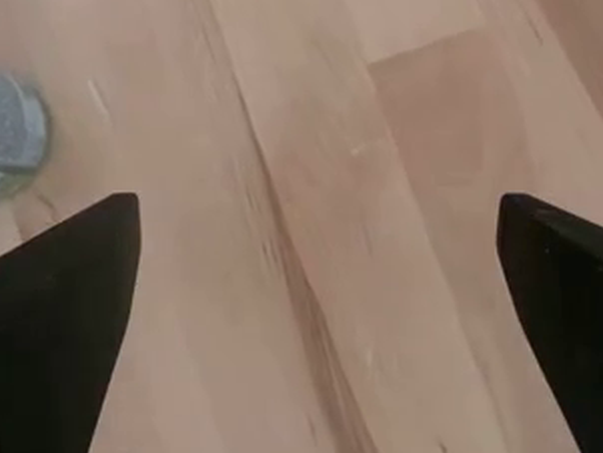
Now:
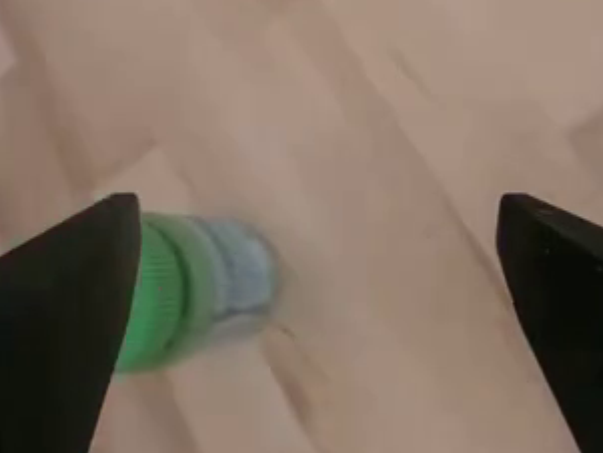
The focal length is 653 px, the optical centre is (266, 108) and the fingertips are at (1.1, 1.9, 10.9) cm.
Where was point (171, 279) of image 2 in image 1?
out of view
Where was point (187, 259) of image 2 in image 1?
out of view
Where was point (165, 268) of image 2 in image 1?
out of view
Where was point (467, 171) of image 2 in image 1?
[269, 77]
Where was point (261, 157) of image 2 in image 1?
[62, 14]
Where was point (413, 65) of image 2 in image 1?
out of view
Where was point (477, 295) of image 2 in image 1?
[249, 197]
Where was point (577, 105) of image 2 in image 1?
[388, 41]
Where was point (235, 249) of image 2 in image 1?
[5, 100]
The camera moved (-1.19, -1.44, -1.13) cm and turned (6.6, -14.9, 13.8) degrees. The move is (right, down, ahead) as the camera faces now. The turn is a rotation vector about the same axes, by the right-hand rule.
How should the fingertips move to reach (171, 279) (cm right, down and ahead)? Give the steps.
In image 1: out of view, so can't triangulate
Depth ~ 17.7 cm
Right of the camera = (x - centre x) * depth / focal length = (171 - 266) * 17.7 / 653 = -2.6 cm
Down from the camera = (y - centre y) * depth / focal length = (279 - 108) * 17.7 / 653 = 4.6 cm
Offset = (right, down, depth) - fingertips = (-2.6, 4.6, 17.7) - (1.1, 1.9, 10.9) = (-3.7, 2.7, 6.8) cm
If I closed now, would that point be between the fingertips? no
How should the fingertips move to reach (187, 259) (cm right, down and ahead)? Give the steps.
In image 1: out of view, so can't triangulate
Depth ~ 18.7 cm
Right of the camera = (x - centre x) * depth / focal length = (187 - 266) * 18.7 / 653 = -2.3 cm
Down from the camera = (y - centre y) * depth / focal length = (259 - 108) * 18.7 / 653 = 4.3 cm
Offset = (right, down, depth) - fingertips = (-2.3, 4.3, 18.7) - (1.1, 1.9, 10.9) = (-3.4, 2.4, 7.8) cm
If I closed now, would that point be between the fingertips? no
